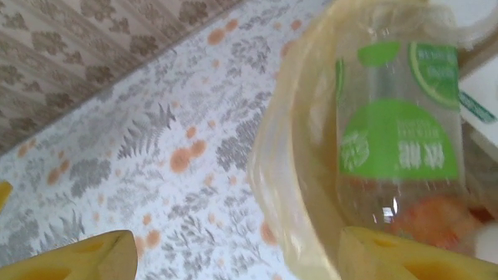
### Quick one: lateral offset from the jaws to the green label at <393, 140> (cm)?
8.1 centimetres to the right.

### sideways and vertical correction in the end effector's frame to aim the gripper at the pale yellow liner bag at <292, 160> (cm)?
3.2 centimetres to the right / 2.4 centimetres down.

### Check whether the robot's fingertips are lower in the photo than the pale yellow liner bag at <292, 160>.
Yes.

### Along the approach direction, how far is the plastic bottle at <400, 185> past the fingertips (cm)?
6.5 centimetres.

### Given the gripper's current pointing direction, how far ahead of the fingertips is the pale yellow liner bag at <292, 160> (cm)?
8.1 centimetres.

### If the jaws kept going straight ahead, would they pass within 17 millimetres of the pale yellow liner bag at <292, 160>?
No.

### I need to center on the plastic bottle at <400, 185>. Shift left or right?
Right.

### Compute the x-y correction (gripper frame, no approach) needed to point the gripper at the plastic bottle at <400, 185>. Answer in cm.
8.5 centimetres to the right / 2.9 centimetres down.

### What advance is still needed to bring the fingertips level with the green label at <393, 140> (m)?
0.076 metres.

